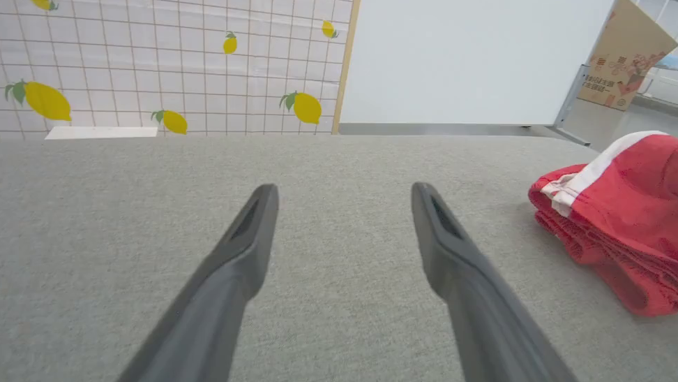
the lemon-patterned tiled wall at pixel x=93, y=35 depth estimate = 66.2 cm
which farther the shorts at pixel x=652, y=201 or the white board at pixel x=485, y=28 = the white board
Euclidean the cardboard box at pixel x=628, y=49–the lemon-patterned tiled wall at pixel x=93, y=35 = 306.1 cm
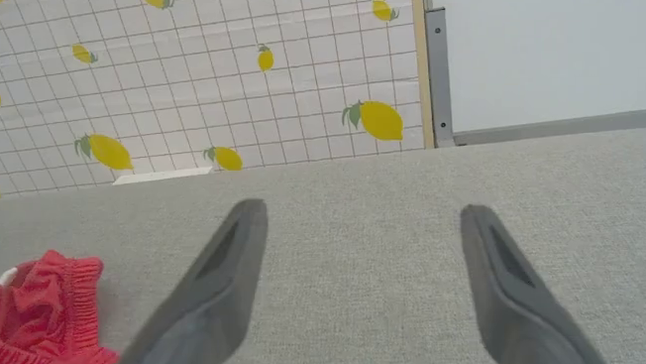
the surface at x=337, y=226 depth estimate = 35.9 cm
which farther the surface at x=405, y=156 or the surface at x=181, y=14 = the surface at x=181, y=14
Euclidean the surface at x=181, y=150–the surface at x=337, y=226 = 76.5 cm
